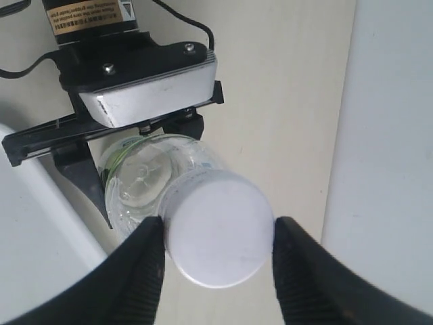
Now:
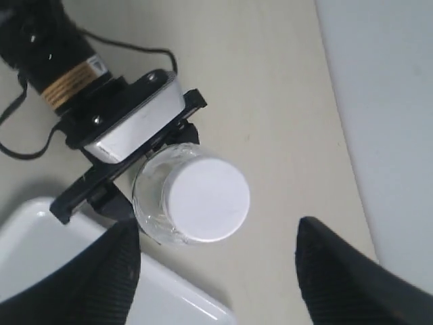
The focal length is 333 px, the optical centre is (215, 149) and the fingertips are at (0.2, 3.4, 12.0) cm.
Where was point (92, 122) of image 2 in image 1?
[102, 70]
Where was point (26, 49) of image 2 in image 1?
out of view
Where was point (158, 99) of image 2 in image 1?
[189, 77]
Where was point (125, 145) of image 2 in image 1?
[128, 113]
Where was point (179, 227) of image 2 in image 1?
[177, 261]
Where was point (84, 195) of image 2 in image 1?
[49, 143]
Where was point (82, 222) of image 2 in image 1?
[35, 171]
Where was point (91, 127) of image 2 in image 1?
[99, 75]
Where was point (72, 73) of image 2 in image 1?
[95, 3]
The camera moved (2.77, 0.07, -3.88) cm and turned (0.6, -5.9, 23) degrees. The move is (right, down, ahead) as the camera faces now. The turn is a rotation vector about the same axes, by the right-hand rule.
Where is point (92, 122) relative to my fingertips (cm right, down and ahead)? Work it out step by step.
Match in image 1: (102, 70)
Lens distortion: small
With the camera's turn undone = (102, 70) rotated by (-0.6, 5.9, -23) degrees = (118, 118)
Parallax in x = 118 − 92 = 26 px
Pixels from centre = 118 − 215 = -97 px
Depth = (focal length × move right − pixels from centre × move ahead) / parallax = (333 × 2.77 − (-97) × (-3.88)) / 26 = (922.41 − 376.36) / 26 = 546.05 / 26 = 21.0 cm
Right of the camera = (x − centre x) × depth / focal length = (92 − 215) × 21.0 / 333 = -7.8 cm
Down from the camera = (y − centre y) × depth / focal length = (122 − 149) × 21.0 / 333 = -1.7 cm
Offset = (right, down, depth) − fingertips = (-7.8, -1.7, 21.0) − (0.2, 3.4, 12.0) = (-8.0, -5.1, 9.0) cm
If I closed now, would that point be between the fingertips? no
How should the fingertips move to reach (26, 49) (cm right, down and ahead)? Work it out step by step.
Match in image 1: out of view, so can't triangulate
Depth ≈ 24.8 cm
Right of the camera ≈ -13.9 cm
Down from the camera ≈ -7.4 cm
Offset = (right, down, depth) − fingertips = (-13.9, -7.4, 24.8) − (0.2, 3.4, 12.0) = (-14.1, -10.8, 12.8) cm
If I closed now, would that point be between the fingertips? no
